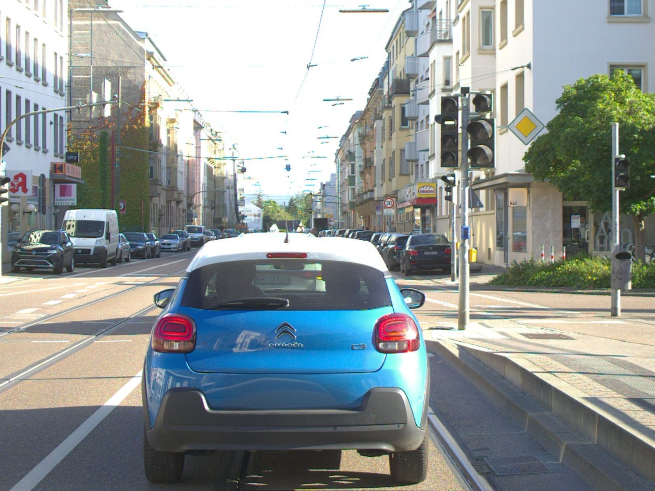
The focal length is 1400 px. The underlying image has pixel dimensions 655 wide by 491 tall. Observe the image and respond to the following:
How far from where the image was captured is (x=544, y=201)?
153 ft

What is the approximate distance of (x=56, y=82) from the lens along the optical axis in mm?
67464

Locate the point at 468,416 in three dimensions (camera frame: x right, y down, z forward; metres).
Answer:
(1.16, 1.40, 11.57)

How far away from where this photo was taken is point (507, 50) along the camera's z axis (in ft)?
181

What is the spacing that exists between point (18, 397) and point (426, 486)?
5.74 meters

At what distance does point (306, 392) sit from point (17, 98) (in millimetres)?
52739

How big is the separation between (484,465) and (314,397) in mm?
1910

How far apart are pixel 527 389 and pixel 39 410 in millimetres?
4171

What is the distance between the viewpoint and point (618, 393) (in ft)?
33.9

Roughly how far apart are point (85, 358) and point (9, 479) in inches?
316

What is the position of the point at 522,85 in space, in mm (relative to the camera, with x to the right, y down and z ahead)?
(7149, -5837, 51447)

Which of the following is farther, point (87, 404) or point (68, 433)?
point (87, 404)

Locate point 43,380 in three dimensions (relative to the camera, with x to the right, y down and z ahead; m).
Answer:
(-2.85, 1.35, 14.09)

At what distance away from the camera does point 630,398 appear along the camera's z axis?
397 inches

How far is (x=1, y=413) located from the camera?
11.6 m

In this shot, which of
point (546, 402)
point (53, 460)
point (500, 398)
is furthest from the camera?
point (500, 398)

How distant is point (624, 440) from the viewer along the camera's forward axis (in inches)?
338

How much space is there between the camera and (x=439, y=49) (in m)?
79.4

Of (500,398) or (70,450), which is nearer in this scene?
(70,450)

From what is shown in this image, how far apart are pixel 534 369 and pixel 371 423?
464cm

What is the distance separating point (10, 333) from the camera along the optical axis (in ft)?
66.5

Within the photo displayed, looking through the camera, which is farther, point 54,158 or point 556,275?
point 54,158

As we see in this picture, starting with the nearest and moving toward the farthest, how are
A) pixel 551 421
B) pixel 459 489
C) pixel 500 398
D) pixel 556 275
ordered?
pixel 459 489
pixel 551 421
pixel 500 398
pixel 556 275
